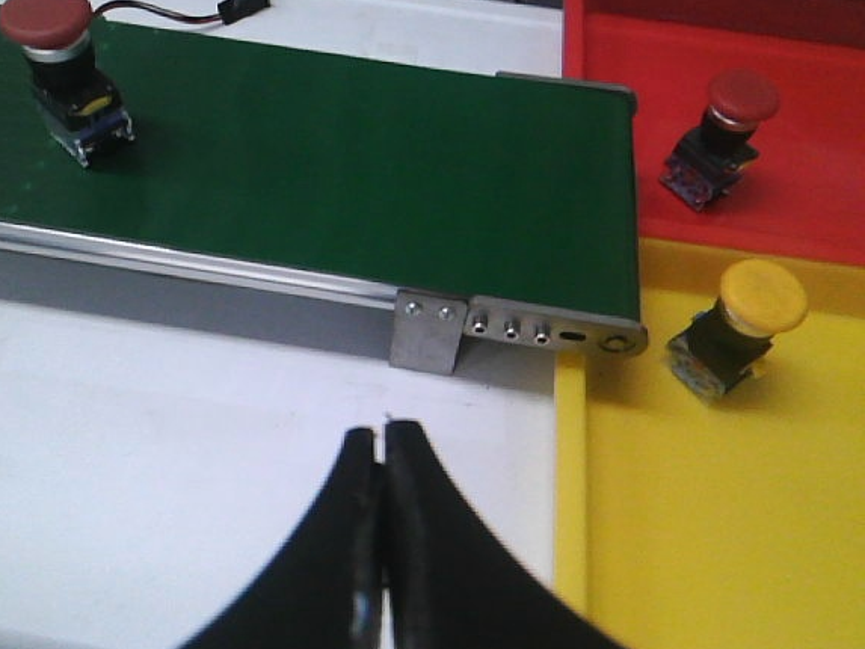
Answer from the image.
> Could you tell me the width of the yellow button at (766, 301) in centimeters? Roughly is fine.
4
